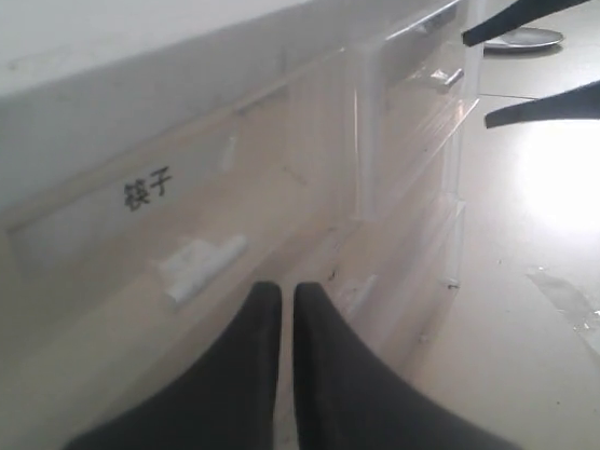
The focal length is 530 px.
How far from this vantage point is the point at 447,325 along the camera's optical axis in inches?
13.56

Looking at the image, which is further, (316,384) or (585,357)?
(585,357)

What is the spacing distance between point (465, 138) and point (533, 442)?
400 millimetres

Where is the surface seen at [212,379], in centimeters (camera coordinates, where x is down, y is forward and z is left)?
(2.2, 7.6, 1.2)

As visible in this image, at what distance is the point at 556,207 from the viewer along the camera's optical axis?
1.513ft

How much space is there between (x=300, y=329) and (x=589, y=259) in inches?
14.33

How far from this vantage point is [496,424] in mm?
281

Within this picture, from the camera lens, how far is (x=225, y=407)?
67mm

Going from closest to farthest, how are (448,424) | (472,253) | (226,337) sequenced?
1. (448,424)
2. (226,337)
3. (472,253)

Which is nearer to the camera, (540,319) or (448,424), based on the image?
(448,424)

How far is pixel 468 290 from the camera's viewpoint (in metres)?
0.37

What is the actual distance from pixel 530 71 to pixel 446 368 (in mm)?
647

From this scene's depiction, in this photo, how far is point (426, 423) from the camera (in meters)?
0.07

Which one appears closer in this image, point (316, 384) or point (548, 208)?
point (316, 384)

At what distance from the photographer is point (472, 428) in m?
0.06

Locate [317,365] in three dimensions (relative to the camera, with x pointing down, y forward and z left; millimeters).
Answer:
(21, 82, -3)

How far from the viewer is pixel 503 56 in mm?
896

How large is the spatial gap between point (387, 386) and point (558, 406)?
255 millimetres

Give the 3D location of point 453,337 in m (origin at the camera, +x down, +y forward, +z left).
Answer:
(0.069, 0.336, -0.095)

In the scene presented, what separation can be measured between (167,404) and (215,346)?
1.9 cm

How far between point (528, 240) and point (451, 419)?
39.1cm

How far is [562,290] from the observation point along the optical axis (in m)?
0.37

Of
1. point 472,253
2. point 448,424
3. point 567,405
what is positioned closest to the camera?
point 448,424
